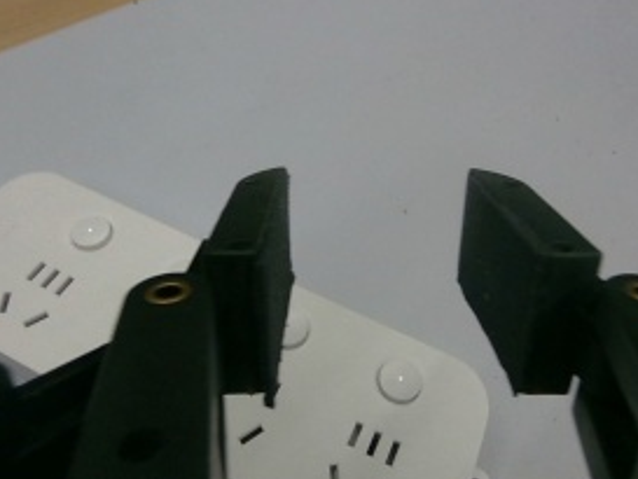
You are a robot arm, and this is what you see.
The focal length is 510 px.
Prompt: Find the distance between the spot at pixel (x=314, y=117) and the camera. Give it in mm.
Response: Depth: 285 mm.

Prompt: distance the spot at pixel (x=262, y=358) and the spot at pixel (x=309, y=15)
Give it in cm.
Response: Just about 30.7 cm.

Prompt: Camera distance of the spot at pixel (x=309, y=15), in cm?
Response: Maybe 34.1 cm.

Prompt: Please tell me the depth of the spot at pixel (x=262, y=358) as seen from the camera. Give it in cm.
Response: Around 8.6 cm.

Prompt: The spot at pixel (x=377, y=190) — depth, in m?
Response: Approximately 0.257 m.

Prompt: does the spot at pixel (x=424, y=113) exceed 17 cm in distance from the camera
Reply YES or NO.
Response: YES.

